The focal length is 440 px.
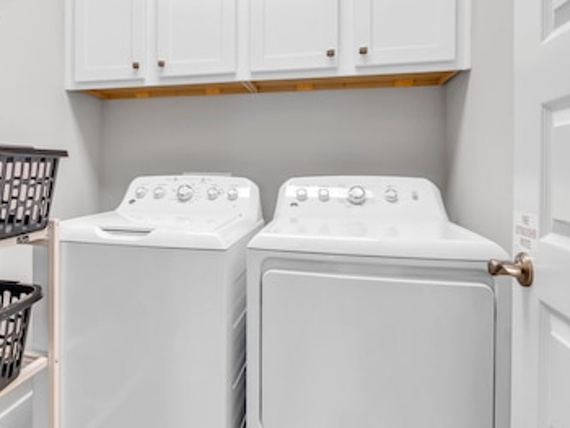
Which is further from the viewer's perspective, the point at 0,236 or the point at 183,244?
the point at 183,244

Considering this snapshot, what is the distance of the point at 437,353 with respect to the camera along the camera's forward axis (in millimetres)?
1284

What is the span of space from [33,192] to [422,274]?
1.14 m

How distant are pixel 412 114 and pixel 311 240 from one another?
44.3 inches

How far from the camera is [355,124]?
2.17m

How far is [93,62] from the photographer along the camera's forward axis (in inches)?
76.7

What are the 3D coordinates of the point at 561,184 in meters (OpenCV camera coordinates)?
(0.47, -0.06, 0.81)

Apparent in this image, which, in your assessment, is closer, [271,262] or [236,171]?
[271,262]

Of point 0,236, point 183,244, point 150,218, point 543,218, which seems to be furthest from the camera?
point 150,218

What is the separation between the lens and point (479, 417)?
1.30 m

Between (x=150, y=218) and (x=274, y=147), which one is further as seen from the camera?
(x=274, y=147)

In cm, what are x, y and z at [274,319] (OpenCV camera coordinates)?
(-4, 31, 135)

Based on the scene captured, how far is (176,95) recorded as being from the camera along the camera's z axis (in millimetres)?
2229

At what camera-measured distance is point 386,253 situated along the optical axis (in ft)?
4.17

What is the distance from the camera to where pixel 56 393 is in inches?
57.0

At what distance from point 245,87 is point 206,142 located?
410mm

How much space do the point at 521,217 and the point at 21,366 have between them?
1429 mm

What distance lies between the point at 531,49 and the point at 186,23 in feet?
4.77

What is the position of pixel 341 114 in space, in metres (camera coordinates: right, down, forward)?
(0.27, -0.50, 2.18)

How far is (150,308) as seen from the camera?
1382 millimetres

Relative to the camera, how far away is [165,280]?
1.37 metres

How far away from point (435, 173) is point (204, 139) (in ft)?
3.82

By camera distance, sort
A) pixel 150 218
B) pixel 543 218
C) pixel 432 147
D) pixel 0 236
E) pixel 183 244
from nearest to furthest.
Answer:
pixel 543 218 → pixel 0 236 → pixel 183 244 → pixel 150 218 → pixel 432 147
